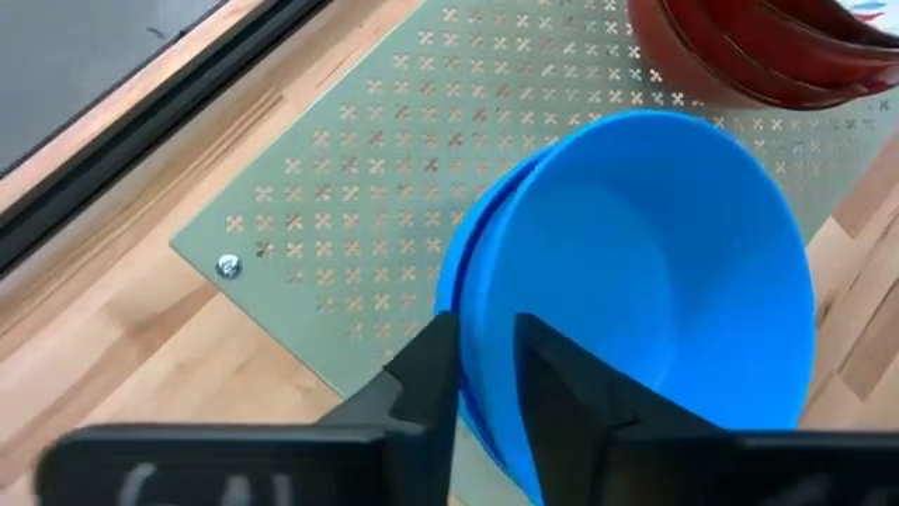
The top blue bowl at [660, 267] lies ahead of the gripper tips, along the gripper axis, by 2.2 in.
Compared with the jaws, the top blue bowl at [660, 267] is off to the right.
